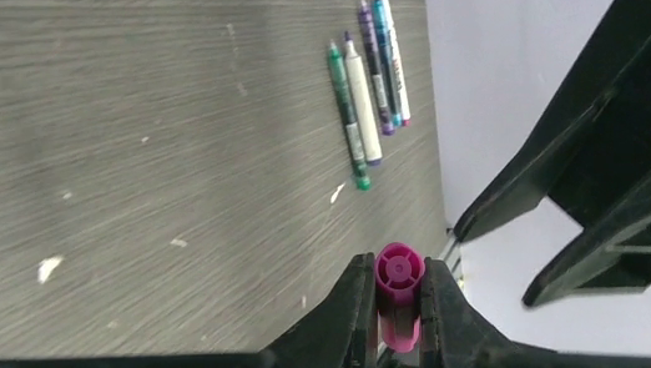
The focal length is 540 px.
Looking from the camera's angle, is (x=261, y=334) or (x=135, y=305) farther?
(x=261, y=334)

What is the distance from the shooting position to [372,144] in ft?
1.472

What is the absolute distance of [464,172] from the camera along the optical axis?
0.685 meters

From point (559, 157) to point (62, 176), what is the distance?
0.630 ft

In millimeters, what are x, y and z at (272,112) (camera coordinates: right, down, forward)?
(-31, -43, 338)

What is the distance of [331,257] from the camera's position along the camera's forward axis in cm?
40.2

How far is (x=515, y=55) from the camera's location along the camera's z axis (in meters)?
0.618

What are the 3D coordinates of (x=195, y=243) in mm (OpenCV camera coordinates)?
(-63, 30, 275)

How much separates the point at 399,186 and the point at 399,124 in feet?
0.206

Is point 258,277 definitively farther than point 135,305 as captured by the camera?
Yes

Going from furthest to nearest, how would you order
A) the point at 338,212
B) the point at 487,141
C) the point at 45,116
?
1. the point at 487,141
2. the point at 338,212
3. the point at 45,116

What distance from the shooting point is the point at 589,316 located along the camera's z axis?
67.2 centimetres

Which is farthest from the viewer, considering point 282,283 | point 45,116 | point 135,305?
point 282,283

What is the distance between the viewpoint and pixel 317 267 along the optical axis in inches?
15.02

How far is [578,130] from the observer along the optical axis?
202mm

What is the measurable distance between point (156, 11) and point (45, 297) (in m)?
0.131

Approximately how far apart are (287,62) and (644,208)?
0.780 ft

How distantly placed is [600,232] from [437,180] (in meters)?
0.476

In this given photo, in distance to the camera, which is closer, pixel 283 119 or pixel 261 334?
pixel 261 334

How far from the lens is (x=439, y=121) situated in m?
0.673

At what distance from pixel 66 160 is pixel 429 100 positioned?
1.560 ft

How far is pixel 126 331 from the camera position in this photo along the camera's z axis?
237mm

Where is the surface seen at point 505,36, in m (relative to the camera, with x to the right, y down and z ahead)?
(0.212, -0.173, 0.616)
